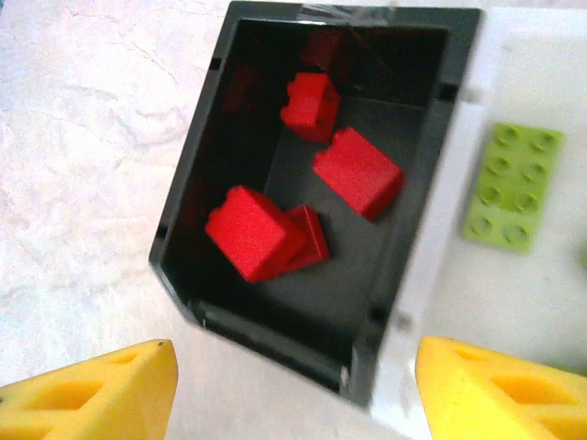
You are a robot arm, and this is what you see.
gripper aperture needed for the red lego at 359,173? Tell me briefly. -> About 3.1 centimeters, judging by the image.
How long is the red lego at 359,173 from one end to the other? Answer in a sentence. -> That's around 4.7 centimeters.
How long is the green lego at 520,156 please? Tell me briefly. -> Around 6.2 centimeters long.
